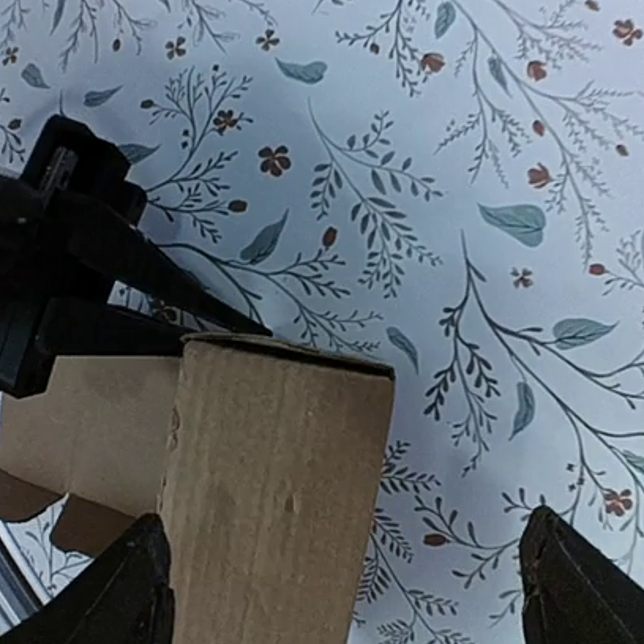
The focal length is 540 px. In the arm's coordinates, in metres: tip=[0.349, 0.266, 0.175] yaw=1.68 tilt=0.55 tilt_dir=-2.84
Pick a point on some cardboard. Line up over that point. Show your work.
Cardboard: at (250, 442)
Spot straight below the gripper: (364, 476)
Error right in the image ≈ -0.030 m
Error up in the image ≈ 0.010 m
Image right, in the arm's axes = (cos(yaw), sin(yaw)) = (cos(1.68), sin(1.68)) = (-0.109, 0.994)
Image up, in the arm's axes = (-sin(yaw), cos(yaw)) = (-0.994, -0.109)
Move = error right × image right + error up × image up = -0.030 × (-0.109, 0.994) + 0.010 × (-0.994, -0.109) = (-0.007, -0.031) m
New position = tip + move = (0.349, 0.266) + (-0.007, -0.031) = (0.342, 0.235) m
Distance to move = √((-0.007)² + (-0.031)²) = 0.032 m
Lined up before the move (within 0.02 m)? 0.032 ≥ 0.02, so no
